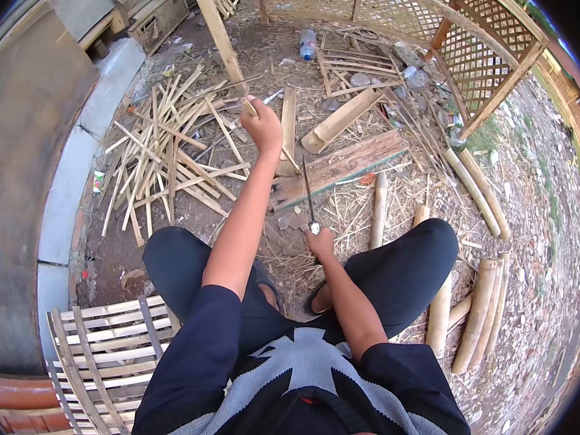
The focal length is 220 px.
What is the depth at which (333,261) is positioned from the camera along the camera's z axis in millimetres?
529

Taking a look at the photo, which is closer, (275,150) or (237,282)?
(237,282)

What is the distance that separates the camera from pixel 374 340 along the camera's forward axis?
0.347m

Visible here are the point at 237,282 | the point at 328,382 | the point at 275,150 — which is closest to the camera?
the point at 328,382

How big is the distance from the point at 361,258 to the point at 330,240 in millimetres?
99

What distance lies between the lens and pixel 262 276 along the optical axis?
70.8 cm

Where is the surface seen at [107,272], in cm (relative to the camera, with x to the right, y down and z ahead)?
(-77.6, 23.3, 69.2)

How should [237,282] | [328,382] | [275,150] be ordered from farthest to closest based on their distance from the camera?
[275,150] > [237,282] > [328,382]

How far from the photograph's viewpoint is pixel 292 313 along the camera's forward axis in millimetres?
713

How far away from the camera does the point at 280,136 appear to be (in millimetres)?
389

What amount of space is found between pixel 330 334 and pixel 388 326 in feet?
0.438

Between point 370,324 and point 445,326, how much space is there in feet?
1.824

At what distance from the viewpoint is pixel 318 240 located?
606 millimetres

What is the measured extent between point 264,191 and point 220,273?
0.156 metres

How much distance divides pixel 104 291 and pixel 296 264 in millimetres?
847

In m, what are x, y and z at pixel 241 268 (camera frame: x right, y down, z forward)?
(-0.077, 0.081, 0.345)

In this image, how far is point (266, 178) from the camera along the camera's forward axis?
382 millimetres

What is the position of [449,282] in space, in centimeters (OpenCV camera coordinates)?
(62.6, 24.1, 67.3)

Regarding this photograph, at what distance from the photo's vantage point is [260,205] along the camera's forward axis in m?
0.375

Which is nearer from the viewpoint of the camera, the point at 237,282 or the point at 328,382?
the point at 328,382

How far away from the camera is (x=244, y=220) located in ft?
1.162

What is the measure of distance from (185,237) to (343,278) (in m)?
0.341
